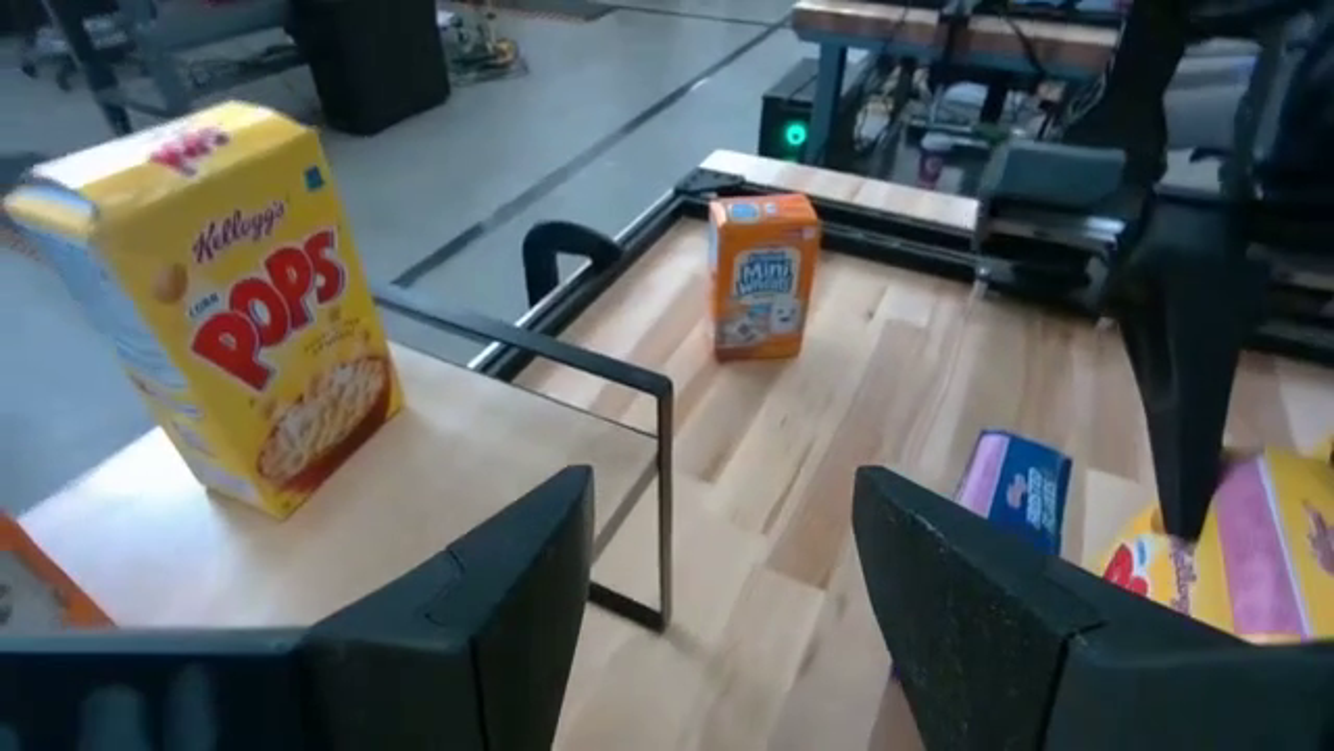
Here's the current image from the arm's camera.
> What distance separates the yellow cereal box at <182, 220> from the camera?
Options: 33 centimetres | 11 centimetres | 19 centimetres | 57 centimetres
19 centimetres
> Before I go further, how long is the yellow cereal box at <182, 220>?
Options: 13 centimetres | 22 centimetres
13 centimetres
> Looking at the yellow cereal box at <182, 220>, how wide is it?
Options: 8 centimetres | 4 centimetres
8 centimetres
